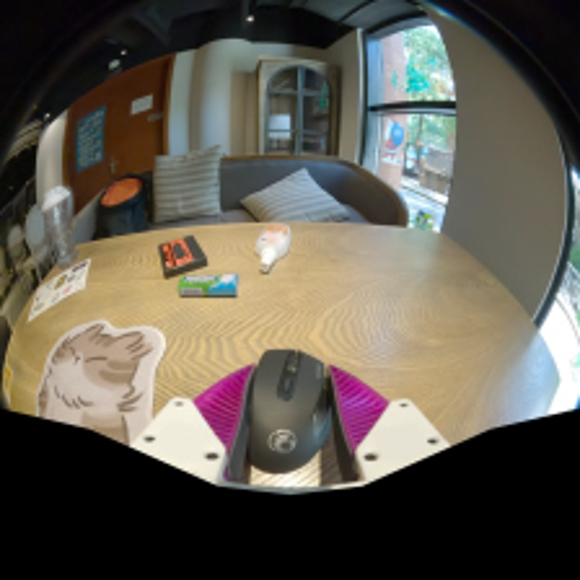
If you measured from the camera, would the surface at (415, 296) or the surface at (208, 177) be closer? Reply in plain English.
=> Between the surface at (415, 296) and the surface at (208, 177), the one more in the foreground is the surface at (415, 296).
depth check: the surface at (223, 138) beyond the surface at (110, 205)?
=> yes
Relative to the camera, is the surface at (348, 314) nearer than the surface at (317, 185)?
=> yes
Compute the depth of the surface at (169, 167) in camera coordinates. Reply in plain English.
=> The distance from the camera to the surface at (169, 167) is 1.036m.
